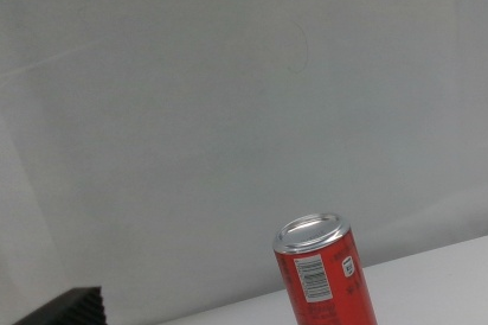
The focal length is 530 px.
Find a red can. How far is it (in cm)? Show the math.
Location: (314, 243)
Opposite edges: (296, 318), (369, 297)
Size in pixels = √((369 - 296)² + (318 - 297)²) = 76 px
Physical size ≈ 5.1 cm
Depth = focal length × physical size / size in pixels = 530 × 5.1 / 76 = 35.6 cm
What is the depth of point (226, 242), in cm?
60.4
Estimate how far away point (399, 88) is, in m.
0.577
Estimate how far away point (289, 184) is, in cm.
59.3
